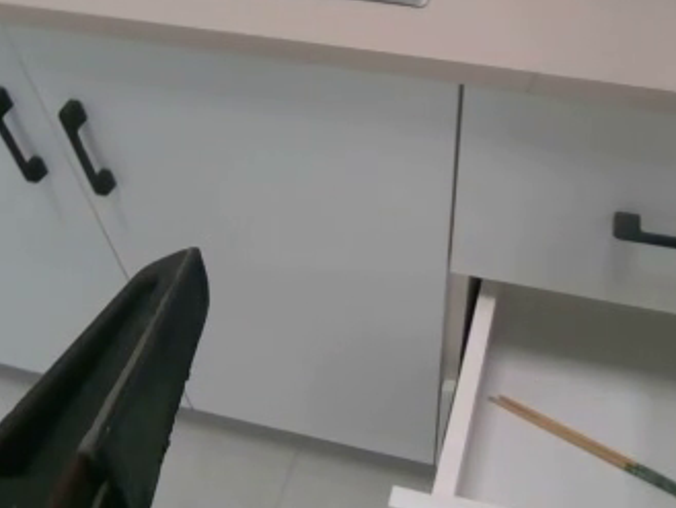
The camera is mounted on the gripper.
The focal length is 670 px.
Depth reading at the point at [656, 110]?
46.0cm.
How far is the point at [535, 422] to the point at [323, 196]?
35.3cm.
Now determine: the point at [494, 387] or the point at [485, 112], which is farther from the camera?
The point at [494, 387].
need distance the point at [656, 110] to the point at [545, 502]
42.2cm.
From this vantage point, how far off is the point at [535, 422]?
74.7cm.
Which is nearer to us in this shot, the point at [545, 502] or the point at [333, 377]?
The point at [545, 502].
